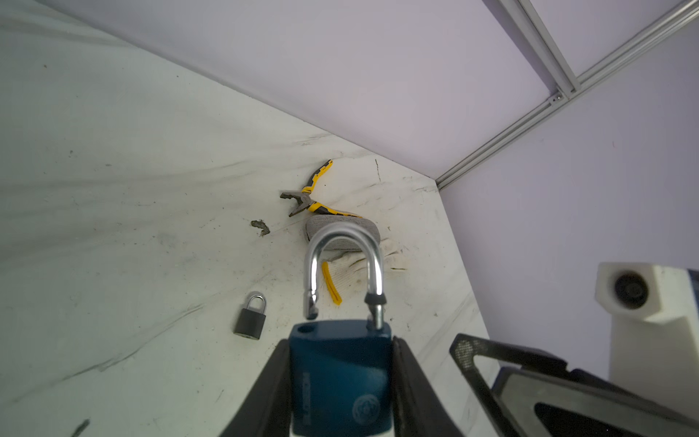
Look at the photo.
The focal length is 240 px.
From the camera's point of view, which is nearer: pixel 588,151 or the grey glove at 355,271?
grey glove at 355,271
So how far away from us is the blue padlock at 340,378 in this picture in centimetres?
8.4
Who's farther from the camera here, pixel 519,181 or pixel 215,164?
pixel 519,181
